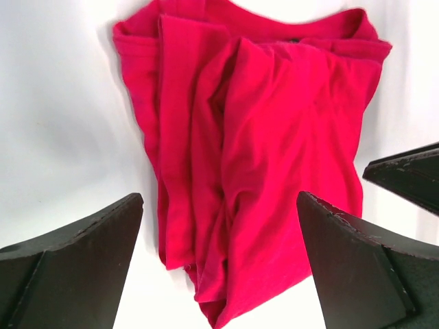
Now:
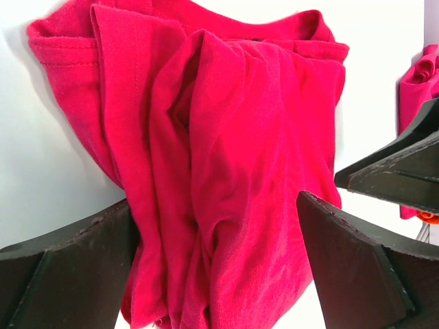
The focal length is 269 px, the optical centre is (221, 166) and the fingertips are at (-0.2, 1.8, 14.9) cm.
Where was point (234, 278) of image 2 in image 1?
[250, 240]
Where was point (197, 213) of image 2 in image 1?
[223, 182]
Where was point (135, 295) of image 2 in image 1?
[168, 240]
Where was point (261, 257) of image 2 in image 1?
[276, 228]
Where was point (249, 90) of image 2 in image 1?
[276, 86]
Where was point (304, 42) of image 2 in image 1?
[342, 41]
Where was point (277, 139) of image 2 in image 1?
[301, 130]
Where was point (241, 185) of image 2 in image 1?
[263, 164]
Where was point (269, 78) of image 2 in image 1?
[297, 76]
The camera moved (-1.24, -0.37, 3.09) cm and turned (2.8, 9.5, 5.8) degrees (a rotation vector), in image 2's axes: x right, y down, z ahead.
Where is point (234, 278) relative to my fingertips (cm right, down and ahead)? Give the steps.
In image 1: (250, 240)
Lens distortion: small
With the camera's turn undone = (250, 240) rotated by (-2.8, -9.5, -5.8) degrees = (213, 253)
Shift in y = 253 − 278 = -25 px
Pixels from centre = 253 − 166 = 87 px
Depth = (focal length × move down − pixels from centre × move ahead) / shift = (269 × (-0.37) − 87 × 3.09) / (-25) = (-99.53 − 268.83) / (-25) = -368.36 / (-25) = 14.7 cm
Right of the camera = (x − centre x) × depth / focal length = (234 − 221) × 14.7 / 269 = 0.7 cm
Down from the camera = (y − centre y) × depth / focal length = (278 − 166) × 14.7 / 269 = 6.1 cm
Offset = (right, down, depth) − fingertips = (0.7, 6.1, 14.7) − (-0.2, 1.8, 14.9) = (0.9, 4.3, -0.2) cm
Between the fingers? no
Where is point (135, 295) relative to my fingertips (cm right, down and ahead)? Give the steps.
In image 1: (168, 240)
Lens distortion: small
With the camera's turn undone = (168, 240) rotated by (-2.8, -9.5, -5.8) degrees = (128, 266)
Shift in y = 266 − 295 = -29 px
Pixels from centre = 266 − 166 = 100 px
Depth = (focal length × move down − pixels from centre × move ahead) / shift = (269 × (-0.37) − 100 × 3.09) / (-29) = (-99.53 − 309) / (-29) = -408.53 / (-29) = 14.1 cm
Right of the camera = (x − centre x) × depth / focal length = (135 − 221) × 14.1 / 269 = -4.5 cm
Down from the camera = (y − centre y) × depth / focal length = (295 − 166) × 14.1 / 269 = 6.8 cm
Offset = (right, down, depth) − fingertips = (-4.5, 6.8, 14.1) − (-0.2, 1.8, 14.9) = (-4.3, 5.0, -0.8) cm
Between the fingers? no
